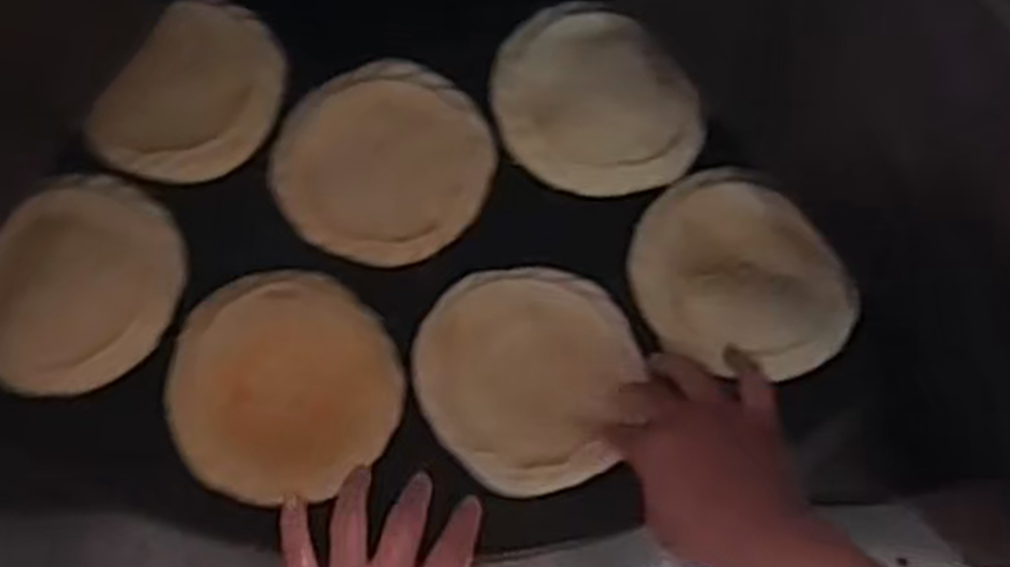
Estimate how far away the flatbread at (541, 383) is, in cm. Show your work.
Endpoints: (410, 375), (643, 375)
Real size ≈ 13.9 cm
Apparent size = 643 - 410 = 233 px
Focal length ≈ 1120 px
Depth = focal length × real size / apparent size = 1120 × 13.9 / 233 = 66.8 cm
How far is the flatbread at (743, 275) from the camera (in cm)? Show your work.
Endpoints: (627, 278), (852, 278)
Real size ≈ 13.6 cm
Apparent size = 852 - 627 = 225 px
Depth = focal length × real size / apparent size = 1120 × 13.6 / 225 = 67.7 cm
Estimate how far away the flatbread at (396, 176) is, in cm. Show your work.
Endpoints: (267, 163), (498, 163)
Real size ≈ 14.4 cm
Apparent size = 498 - 267 = 231 px
Depth = focal length × real size / apparent size = 1120 × 14.4 / 231 = 69.8 cm
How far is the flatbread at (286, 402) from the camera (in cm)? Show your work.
Endpoints: (165, 388), (407, 388)
Real size ≈ 14.1 cm
Apparent size = 407 - 165 = 242 px
Depth = focal length × real size / apparent size = 1120 × 14.1 / 242 = 65.3 cm
